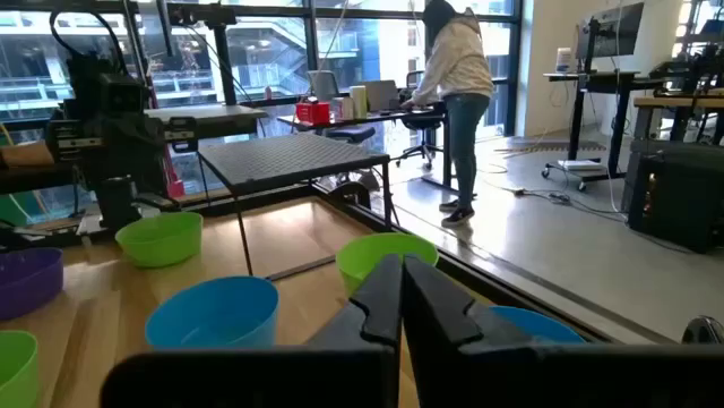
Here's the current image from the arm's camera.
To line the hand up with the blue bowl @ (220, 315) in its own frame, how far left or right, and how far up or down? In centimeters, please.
17 cm to the left / 19 cm down
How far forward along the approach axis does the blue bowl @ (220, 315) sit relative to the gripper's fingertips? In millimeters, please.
roughly 232 mm
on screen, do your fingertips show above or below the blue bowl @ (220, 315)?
above
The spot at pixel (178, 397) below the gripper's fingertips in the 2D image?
yes
